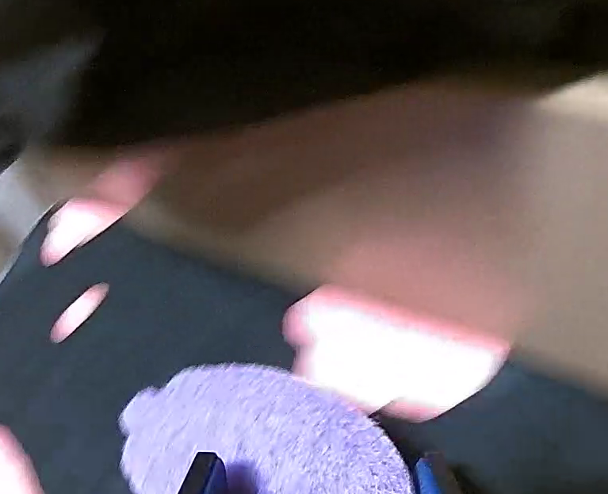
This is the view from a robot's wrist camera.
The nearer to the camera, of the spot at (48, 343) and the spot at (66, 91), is the spot at (66, 91).
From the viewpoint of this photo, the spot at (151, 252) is twenty-nine centimetres away.
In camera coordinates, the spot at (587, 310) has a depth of eleven centimetres.
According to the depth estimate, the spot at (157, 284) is twenty-six centimetres from the camera.
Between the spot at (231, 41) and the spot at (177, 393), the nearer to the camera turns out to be the spot at (231, 41).
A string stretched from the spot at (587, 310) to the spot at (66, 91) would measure sixteen centimetres.
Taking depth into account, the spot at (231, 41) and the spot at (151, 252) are twenty-one centimetres apart.
